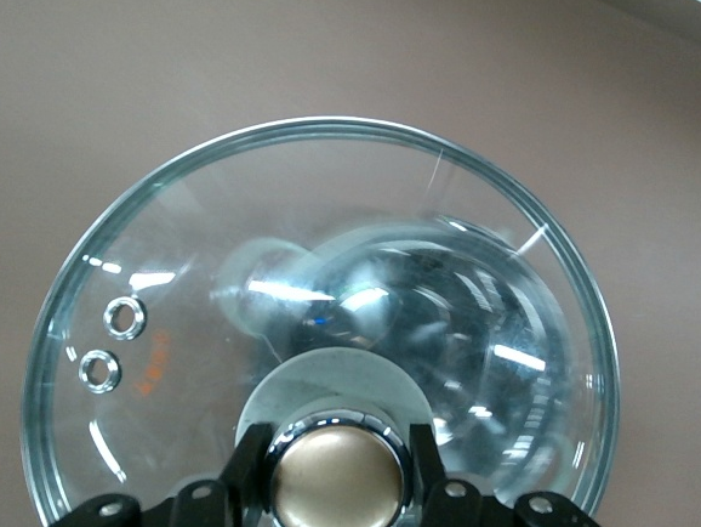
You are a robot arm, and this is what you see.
Tell me the distance between the pot at (461, 327) and point (691, 73). Use cm. Somewhere around 46cm.
The pot at (461, 327) or point (297, 406): which one is nearer the camera? Point (297, 406).
Depth ordering question: point (693, 279) in front of the lid at (159, 253) relative to the camera? True or false? false
